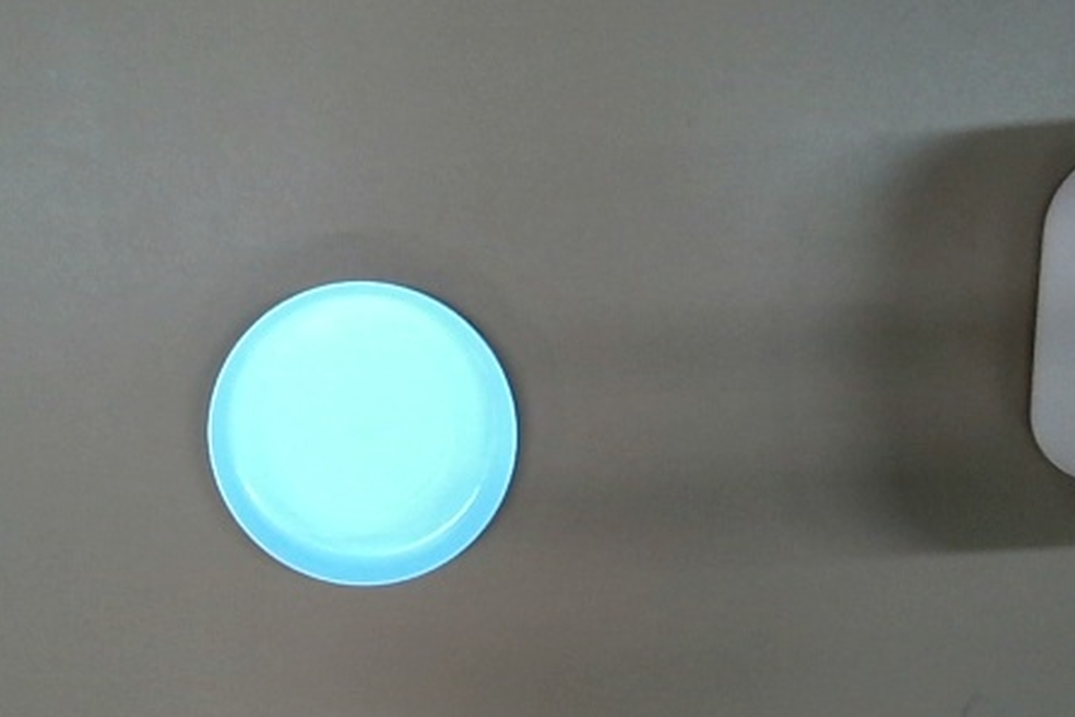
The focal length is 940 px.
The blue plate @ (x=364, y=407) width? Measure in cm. Something like 18.6 cm.
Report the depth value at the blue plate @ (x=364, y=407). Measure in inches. That's 22.6 in.
